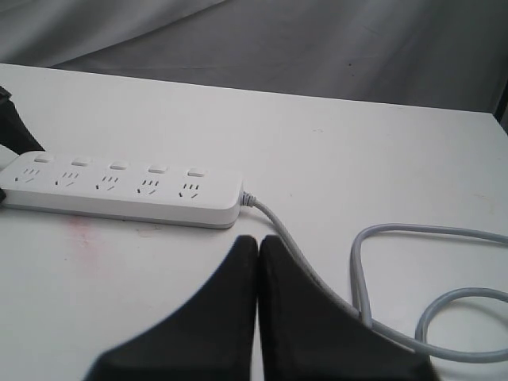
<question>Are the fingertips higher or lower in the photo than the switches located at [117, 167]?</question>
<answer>lower</answer>
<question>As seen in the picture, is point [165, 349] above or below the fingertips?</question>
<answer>below</answer>
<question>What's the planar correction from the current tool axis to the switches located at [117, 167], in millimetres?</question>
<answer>left: 146; down: 67</answer>
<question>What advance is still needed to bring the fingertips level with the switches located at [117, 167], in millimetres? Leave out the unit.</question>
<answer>303</answer>
